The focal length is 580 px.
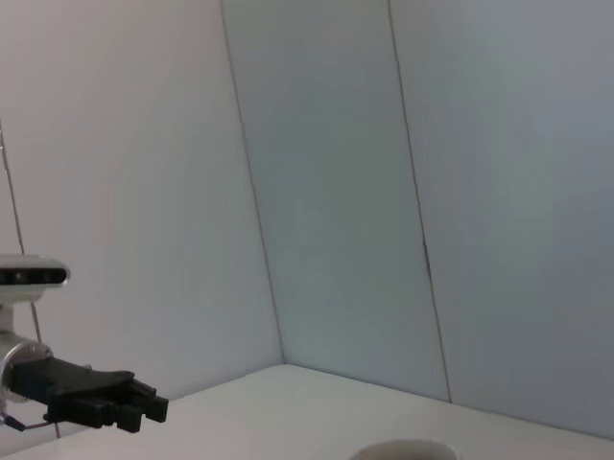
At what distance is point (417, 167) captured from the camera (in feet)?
2.269

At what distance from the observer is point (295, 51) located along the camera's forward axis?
857 mm

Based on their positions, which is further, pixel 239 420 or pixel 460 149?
pixel 239 420

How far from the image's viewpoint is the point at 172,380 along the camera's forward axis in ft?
3.071

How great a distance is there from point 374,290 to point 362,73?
11.42 inches

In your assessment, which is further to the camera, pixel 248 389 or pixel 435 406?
pixel 248 389

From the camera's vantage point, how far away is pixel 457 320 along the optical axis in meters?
0.682

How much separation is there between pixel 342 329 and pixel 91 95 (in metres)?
0.527

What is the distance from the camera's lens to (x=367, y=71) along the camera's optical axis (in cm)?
73.8

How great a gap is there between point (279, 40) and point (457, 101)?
0.364m

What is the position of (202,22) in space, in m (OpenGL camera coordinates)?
(-0.191, 0.362, -1.012)

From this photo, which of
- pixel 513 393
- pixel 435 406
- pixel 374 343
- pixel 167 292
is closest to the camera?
pixel 513 393

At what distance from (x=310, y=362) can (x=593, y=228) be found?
0.552 meters

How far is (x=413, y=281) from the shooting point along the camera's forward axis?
0.732 m

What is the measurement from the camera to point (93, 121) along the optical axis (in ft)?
2.957

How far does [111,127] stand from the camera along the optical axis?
0.915 m

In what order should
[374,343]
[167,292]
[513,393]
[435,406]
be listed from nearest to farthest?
[513,393] < [435,406] < [374,343] < [167,292]

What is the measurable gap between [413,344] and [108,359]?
1.514 feet

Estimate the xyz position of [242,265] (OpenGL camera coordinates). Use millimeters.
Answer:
(-125, -61, -1015)

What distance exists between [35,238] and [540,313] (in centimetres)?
68.4

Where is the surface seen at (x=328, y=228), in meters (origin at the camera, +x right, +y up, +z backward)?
(0.022, 0.004, -0.862)

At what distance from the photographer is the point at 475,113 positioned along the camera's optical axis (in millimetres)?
612

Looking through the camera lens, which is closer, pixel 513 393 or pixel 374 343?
pixel 513 393
